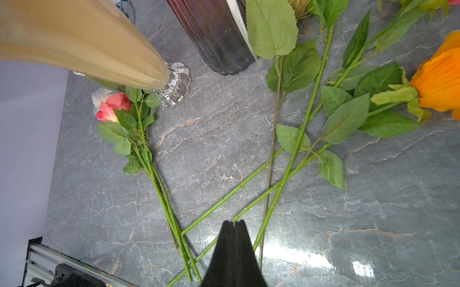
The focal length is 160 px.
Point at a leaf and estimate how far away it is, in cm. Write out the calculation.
Position in the image: (270, 16)
Endpoints: (247, 29), (297, 29)
Span in pixels = 297 - 247 = 50 px
Real span: about 6.7 cm
Depth = focal length * real span / span in pixels = 160 * 6.7 / 50 = 21.4 cm
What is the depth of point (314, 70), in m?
0.221
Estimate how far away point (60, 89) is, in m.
0.595
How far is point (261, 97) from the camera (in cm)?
26.3
